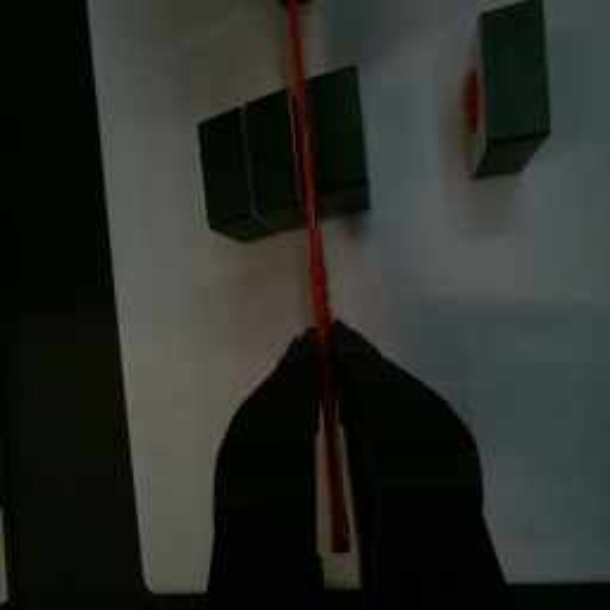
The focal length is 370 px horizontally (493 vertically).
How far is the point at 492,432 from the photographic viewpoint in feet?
0.526

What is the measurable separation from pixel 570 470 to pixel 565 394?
2.4cm

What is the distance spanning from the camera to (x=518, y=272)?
0.157m

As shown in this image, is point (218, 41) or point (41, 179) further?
point (41, 179)

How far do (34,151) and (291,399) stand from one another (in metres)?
0.230

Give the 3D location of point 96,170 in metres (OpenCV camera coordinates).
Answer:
(-0.121, -0.058, 0.212)

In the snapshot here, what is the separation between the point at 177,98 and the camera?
20.0 centimetres

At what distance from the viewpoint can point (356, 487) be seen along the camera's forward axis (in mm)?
109

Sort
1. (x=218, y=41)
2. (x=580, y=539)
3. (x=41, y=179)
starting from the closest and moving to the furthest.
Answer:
(x=580, y=539) < (x=218, y=41) < (x=41, y=179)

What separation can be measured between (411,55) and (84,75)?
185 mm

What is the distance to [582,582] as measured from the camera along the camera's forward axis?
0.152 meters

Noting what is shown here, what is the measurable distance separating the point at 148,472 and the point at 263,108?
15.9cm

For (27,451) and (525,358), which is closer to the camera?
(525,358)

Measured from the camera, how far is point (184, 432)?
20.0 centimetres

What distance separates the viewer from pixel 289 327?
0.604 feet

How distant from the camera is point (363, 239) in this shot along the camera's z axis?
174 millimetres

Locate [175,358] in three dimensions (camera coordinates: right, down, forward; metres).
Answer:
(-0.072, 0.021, 0.201)

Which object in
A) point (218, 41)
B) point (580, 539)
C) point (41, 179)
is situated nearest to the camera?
point (580, 539)

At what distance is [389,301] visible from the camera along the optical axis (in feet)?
0.562

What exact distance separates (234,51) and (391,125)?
87mm

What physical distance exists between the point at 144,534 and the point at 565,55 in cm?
26.9

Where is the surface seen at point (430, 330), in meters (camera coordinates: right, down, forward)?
(0.055, 0.008, 0.167)

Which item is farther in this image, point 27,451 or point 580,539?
point 27,451
